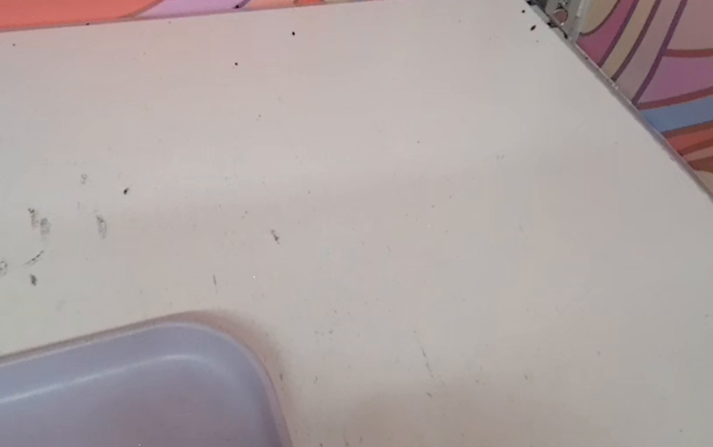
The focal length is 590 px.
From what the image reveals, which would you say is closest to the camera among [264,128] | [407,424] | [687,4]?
[407,424]

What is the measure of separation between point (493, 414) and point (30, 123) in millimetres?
255

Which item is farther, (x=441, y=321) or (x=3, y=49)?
(x=3, y=49)

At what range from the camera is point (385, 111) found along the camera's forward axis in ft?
1.072

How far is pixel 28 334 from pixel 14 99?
149 mm

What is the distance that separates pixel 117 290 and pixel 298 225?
80 mm

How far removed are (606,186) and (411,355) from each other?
142 mm

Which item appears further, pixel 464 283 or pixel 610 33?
pixel 610 33

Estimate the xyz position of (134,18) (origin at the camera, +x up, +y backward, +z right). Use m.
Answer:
(0.128, -0.387, -0.151)

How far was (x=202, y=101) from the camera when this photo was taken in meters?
0.317

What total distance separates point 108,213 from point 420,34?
0.225 m

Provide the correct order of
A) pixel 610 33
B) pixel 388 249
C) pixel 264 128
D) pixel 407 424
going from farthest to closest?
pixel 610 33 → pixel 264 128 → pixel 388 249 → pixel 407 424

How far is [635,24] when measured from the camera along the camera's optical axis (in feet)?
1.369

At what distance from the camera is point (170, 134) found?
0.971 feet

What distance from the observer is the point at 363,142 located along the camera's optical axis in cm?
30.6

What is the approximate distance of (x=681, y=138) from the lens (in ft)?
1.306

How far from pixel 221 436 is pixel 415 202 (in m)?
0.136

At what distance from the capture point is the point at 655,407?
22.1 cm

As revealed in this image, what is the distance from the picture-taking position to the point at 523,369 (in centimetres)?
22.5

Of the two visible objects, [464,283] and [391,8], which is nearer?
[464,283]

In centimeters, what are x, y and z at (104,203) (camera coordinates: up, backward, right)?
(0.9, -26.0, -11.5)

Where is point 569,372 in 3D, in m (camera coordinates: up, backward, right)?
(-0.052, -0.227, 0.078)

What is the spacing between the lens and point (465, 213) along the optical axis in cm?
27.9
